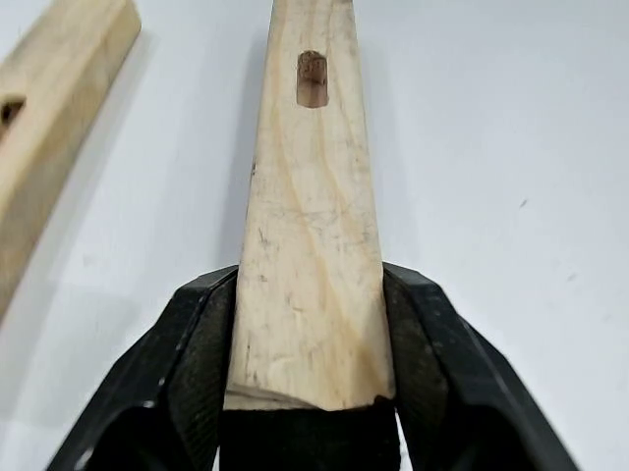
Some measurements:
1. Along the viewing direction, how far away is the loose leg at <310, 196> in m? Answer in JSON.
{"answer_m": 0.092}
2. From the camera, how far is the surface at <38, 22> in m? Answer in JSON.
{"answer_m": 0.137}
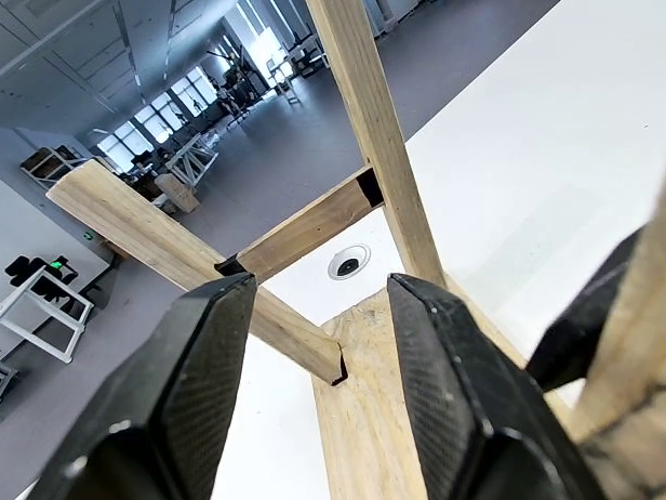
3. Along the viewing direction, how far away is the crossbar at <308, 223> in m? Answer in JSON.
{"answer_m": 0.170}
4. From the camera, how far is the surface at <381, 302> in m? Answer in JSON.
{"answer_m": 0.272}
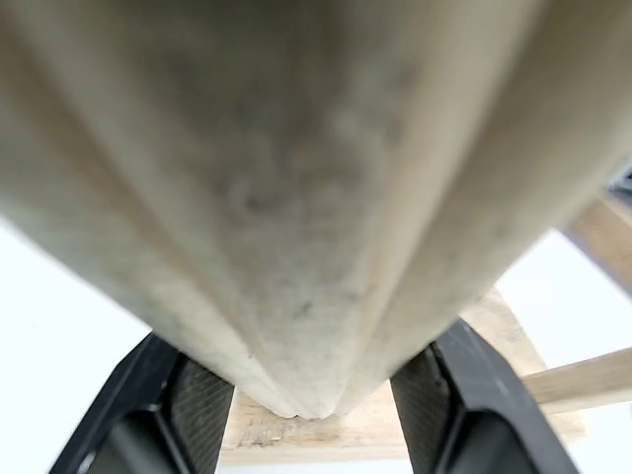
5. Along the viewing direction, how far away is the leg at <295, 198> in m? Answer in JSON.
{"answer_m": 0.036}
6. From the camera, how far is the surface at <358, 50> in m? Answer in JSON.
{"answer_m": 0.027}
